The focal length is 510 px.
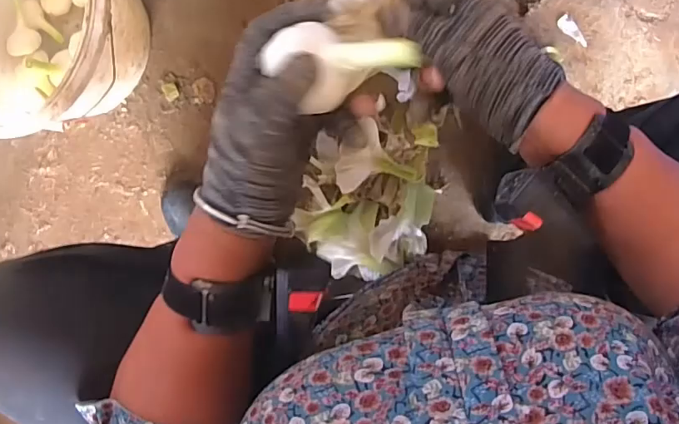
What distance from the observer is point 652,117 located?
15.64 inches

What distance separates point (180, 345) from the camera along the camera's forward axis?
305mm

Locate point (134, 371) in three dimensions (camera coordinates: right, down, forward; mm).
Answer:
(-135, 113, 315)

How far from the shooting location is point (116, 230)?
28.72 inches

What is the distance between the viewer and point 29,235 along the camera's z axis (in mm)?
725

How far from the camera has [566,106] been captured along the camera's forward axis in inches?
11.15

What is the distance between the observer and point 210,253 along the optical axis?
0.986 feet

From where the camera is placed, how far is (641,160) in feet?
0.931

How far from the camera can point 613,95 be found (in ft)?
2.340

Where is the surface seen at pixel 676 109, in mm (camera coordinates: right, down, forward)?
(305, -78, 381)

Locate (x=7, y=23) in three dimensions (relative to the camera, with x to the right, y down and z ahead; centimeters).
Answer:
(-48.3, -24.8, 58.3)

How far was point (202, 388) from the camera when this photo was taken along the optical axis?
12.20 inches
